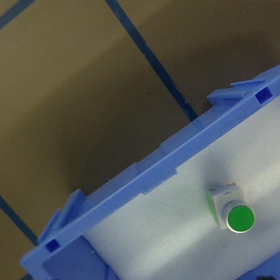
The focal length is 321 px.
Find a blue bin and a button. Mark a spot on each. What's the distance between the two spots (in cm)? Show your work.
Blue bin: pixel (138, 185), depth: about 24.0 cm
Button: pixel (234, 213), depth: about 31.8 cm
Gap across the image: about 10.2 cm
Depth gap = 31.8 - 24.0 = 7.8 cm
Distance = sqrt(gap across the image^2 + depth gap^2) = sqrt(10.2^2 + 7.8^2) = 12.8 cm
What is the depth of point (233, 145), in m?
0.356
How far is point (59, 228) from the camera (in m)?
0.258
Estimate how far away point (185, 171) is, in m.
0.360
